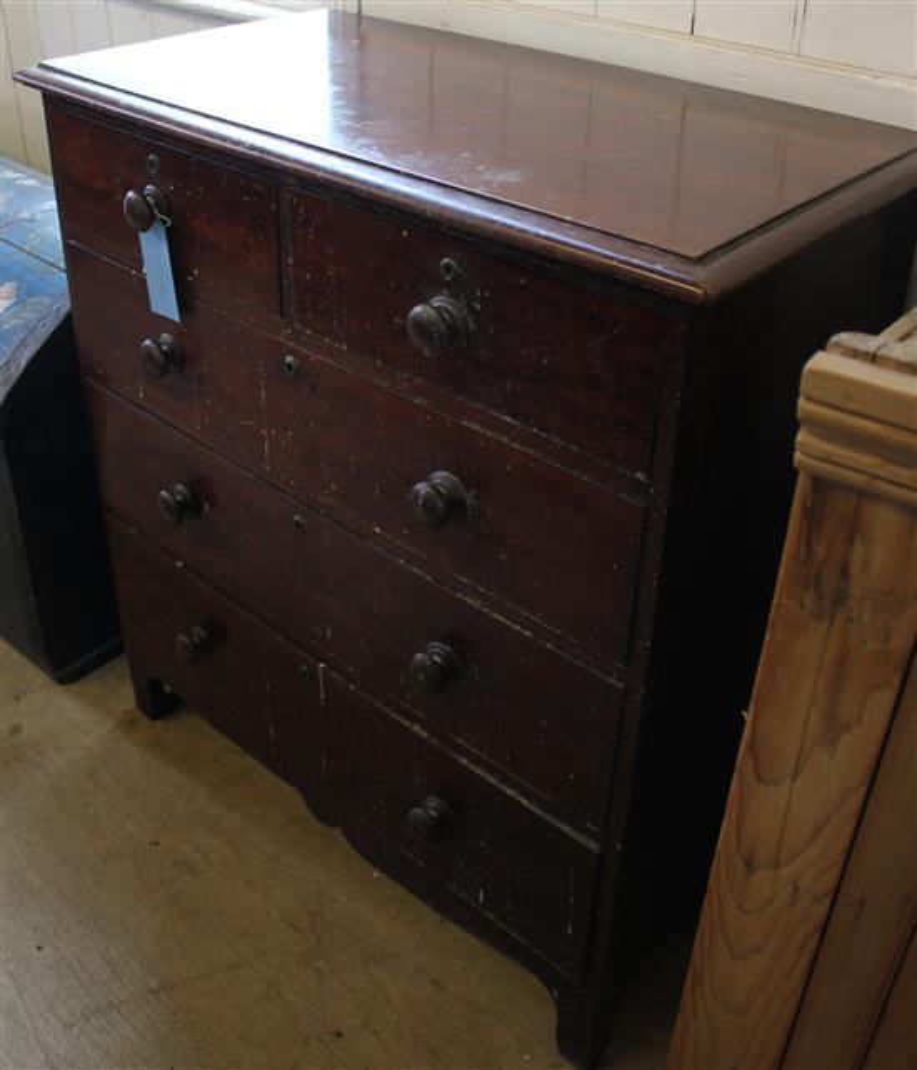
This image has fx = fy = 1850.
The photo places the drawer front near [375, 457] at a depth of 2.19m.
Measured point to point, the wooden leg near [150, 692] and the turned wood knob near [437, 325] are 1.20m apart.
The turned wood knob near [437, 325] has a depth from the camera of 1.99m.
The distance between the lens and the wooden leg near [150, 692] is 2.98m.
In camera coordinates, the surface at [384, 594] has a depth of 2.30m.
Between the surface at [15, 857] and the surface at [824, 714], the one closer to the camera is the surface at [824, 714].
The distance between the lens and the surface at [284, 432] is 2.30m.
